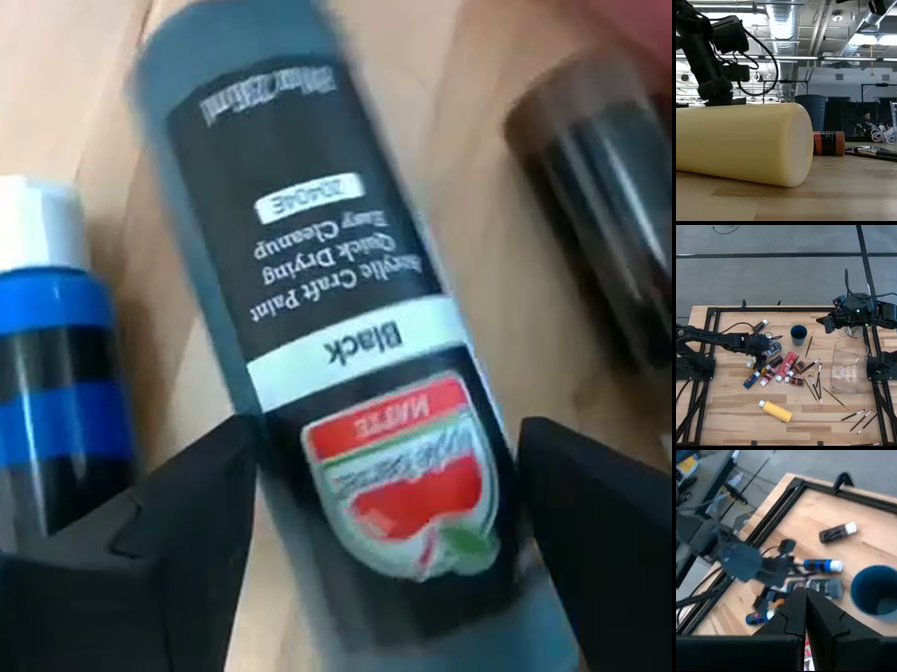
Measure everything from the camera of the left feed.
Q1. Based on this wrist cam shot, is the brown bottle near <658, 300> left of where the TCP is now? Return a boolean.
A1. False

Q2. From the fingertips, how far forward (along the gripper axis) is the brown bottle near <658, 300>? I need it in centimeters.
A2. 1.4

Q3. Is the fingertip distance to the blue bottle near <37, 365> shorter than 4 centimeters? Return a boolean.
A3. False

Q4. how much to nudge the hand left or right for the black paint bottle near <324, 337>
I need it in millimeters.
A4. left by 13

